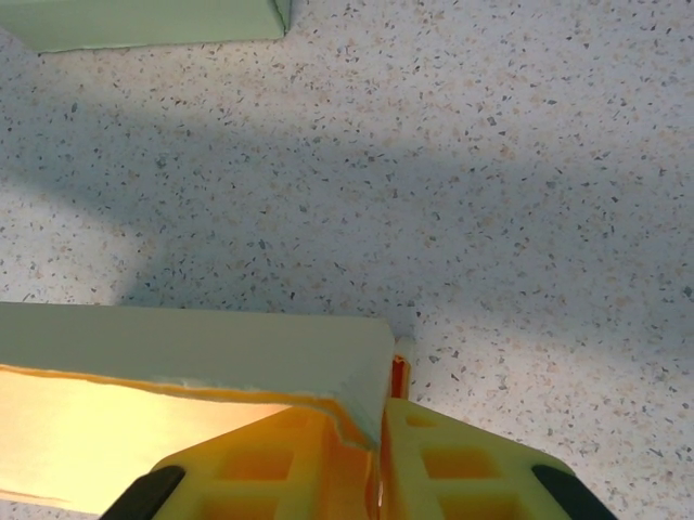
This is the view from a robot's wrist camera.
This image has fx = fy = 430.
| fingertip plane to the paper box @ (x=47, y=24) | 7in. |
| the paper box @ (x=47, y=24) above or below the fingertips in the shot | Above. |
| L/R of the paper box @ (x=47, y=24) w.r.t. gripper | Left. |
